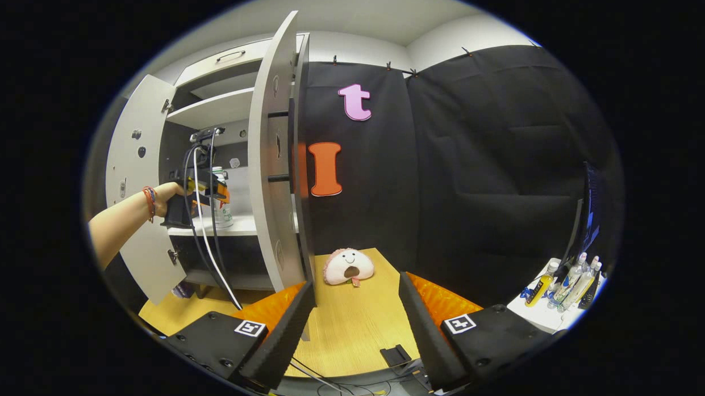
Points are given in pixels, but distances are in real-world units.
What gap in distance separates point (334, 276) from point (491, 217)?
2.649ft

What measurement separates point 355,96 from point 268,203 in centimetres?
107.2

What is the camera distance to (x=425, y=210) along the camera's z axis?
1.083 m

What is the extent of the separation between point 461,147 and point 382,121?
51.2 cm

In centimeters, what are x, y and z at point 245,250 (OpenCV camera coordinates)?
(-50.8, 27.8, 71.7)

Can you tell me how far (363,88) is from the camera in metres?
0.995

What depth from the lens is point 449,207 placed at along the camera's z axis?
0.930 m

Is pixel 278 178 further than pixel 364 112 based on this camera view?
No

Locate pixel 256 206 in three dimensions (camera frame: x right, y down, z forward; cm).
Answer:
(-11.1, 1.0, 18.9)

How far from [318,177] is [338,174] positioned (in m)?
0.116

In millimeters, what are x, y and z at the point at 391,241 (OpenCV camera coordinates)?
(248, 315, 1114)

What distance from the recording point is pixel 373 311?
50.6cm

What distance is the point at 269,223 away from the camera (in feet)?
0.687

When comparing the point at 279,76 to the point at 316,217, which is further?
the point at 316,217

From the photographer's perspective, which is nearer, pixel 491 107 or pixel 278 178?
pixel 278 178

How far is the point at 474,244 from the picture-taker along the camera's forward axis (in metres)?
0.782

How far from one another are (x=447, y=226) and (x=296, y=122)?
963 mm

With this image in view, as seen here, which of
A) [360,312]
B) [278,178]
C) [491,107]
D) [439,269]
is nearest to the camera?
[278,178]

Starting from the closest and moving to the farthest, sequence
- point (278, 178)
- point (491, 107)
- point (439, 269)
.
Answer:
point (278, 178), point (491, 107), point (439, 269)

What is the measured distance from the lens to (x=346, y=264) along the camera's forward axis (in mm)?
689

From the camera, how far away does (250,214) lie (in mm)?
662

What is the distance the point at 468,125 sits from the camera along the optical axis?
767mm

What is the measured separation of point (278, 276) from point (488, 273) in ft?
3.295
